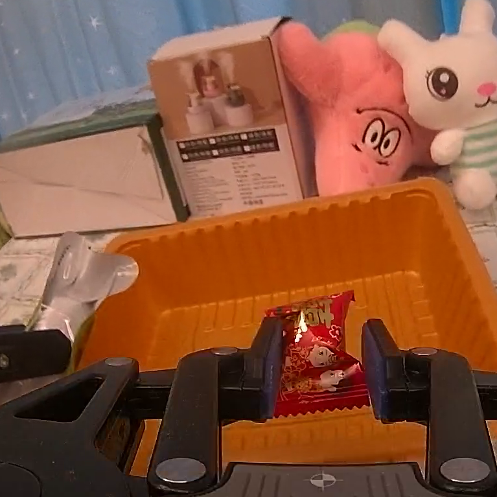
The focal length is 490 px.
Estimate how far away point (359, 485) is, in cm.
5.4
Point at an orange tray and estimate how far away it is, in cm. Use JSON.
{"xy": [400, 244], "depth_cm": 36.7}
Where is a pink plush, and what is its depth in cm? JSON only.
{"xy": [350, 83], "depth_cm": 46.1}
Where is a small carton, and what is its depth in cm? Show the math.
Position in the image: (231, 112)
Edges: (164, 133), (300, 106)
Size in the image = √((300 − 164)² + (133 − 106)²) = 139 px
Actual size ≈ 14.6 cm
Distance = focal length × actual size / size in the image = 490 × 14.6 / 139 = 51.5 cm
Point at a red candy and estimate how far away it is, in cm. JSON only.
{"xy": [321, 376], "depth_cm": 12.5}
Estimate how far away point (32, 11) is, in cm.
88.0
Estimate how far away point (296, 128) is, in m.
0.487
